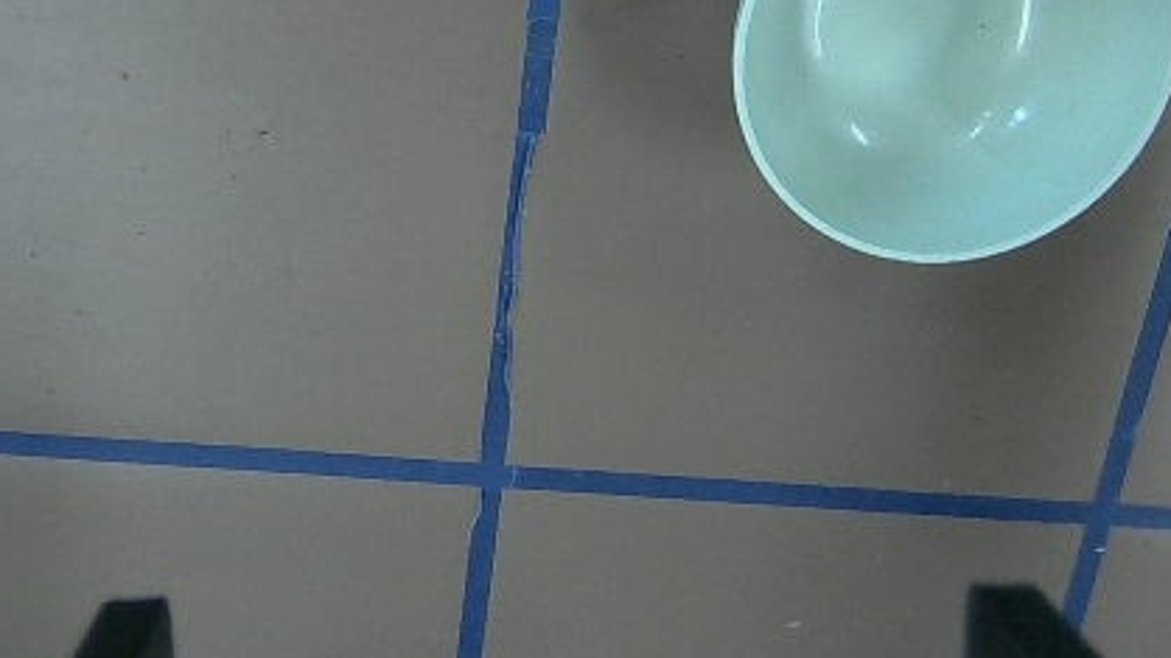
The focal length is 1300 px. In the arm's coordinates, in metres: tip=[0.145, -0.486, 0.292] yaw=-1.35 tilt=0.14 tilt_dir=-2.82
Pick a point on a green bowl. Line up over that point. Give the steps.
Green bowl: pixel (959, 26)
Spot straight below the gripper: (487, 100)
Error right in the picture ≈ 0.159 m
Error up in the picture ≈ 0.024 m
Picture right, in the arm's axes = (cos(yaw), sin(yaw)) = (cos(-1.35), sin(-1.35)) = (0.219, -0.976)
Picture up, in the arm's axes = (-sin(yaw), cos(yaw)) = (0.976, 0.219)
Move = error right × picture right + error up × picture up = 0.159 × (0.219, -0.976) + 0.024 × (0.976, 0.219) = (0.058, -0.150) m
Goal = tip + move = (0.145, -0.486) + (0.058, -0.150) = (0.203, -0.636) m
Distance to move = √(0.058² + (-0.150)²) = 0.161 m
Already lined up (within 0.02 m)? 0.161 ≥ 0.02, so no
